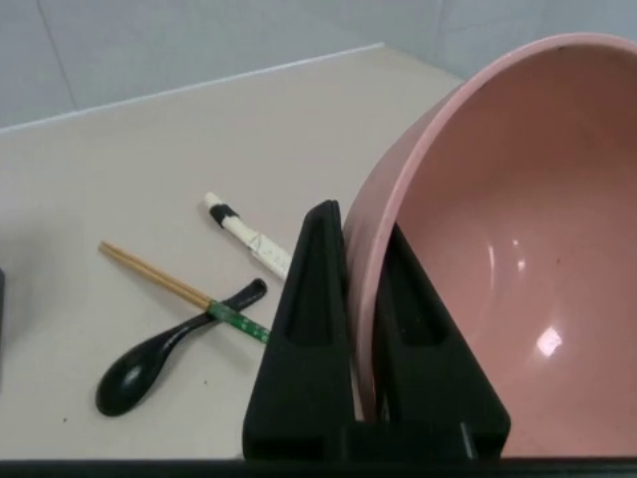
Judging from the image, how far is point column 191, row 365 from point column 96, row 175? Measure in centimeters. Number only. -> 33.9
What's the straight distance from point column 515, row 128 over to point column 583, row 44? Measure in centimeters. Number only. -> 3.5
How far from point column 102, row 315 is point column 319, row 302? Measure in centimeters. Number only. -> 36.7
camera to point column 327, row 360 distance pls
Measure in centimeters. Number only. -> 7.4
